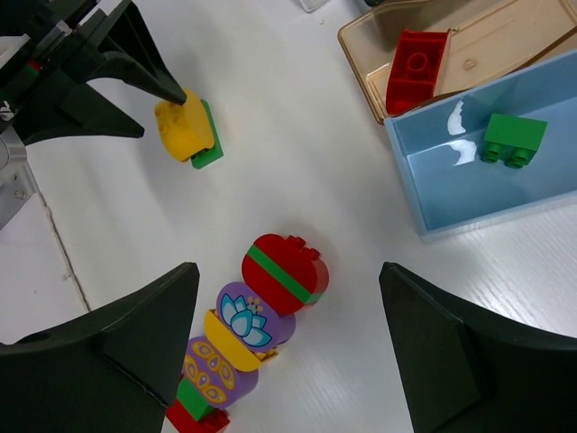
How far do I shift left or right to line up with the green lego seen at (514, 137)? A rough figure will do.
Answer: right by 0.14 m
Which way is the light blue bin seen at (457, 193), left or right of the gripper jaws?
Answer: right
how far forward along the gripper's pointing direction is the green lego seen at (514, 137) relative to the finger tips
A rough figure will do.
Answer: around 0.10 m
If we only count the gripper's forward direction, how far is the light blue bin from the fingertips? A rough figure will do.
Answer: around 0.10 m
